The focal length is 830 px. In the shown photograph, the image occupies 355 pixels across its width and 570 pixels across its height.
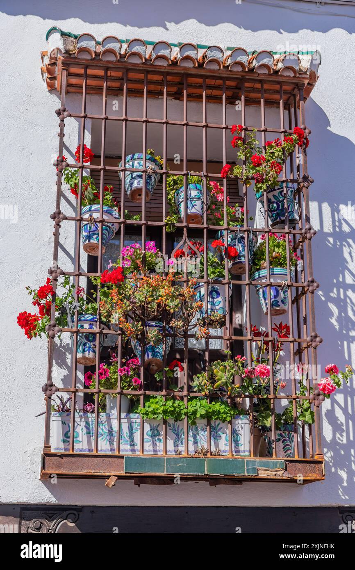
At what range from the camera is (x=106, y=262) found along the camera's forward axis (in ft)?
24.1

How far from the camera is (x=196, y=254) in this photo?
6.50 m

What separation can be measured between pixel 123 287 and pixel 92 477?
1.38 metres

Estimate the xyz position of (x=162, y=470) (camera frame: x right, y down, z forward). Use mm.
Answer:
(-100, 1279, 5695)

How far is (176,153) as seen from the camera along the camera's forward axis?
797cm

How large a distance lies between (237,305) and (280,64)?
2.07 meters

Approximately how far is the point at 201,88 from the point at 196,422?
2900mm

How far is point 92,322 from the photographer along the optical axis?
6.19 metres

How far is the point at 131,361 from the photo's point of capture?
244 inches

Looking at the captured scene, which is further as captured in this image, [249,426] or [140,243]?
[140,243]

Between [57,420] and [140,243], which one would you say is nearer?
[57,420]

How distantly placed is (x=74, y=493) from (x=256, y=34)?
439 centimetres

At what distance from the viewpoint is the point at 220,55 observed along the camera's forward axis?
22.3 ft

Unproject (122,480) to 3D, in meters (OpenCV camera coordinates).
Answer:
(-0.40, 1.42, 6.04)

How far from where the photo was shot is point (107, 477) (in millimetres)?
5730

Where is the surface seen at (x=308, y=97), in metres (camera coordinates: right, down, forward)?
(1.18, -1.68, 7.43)

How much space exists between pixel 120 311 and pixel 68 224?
109 centimetres

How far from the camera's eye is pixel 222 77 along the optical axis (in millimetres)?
6891

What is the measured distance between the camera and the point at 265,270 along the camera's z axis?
654cm

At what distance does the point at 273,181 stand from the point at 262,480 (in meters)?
2.33
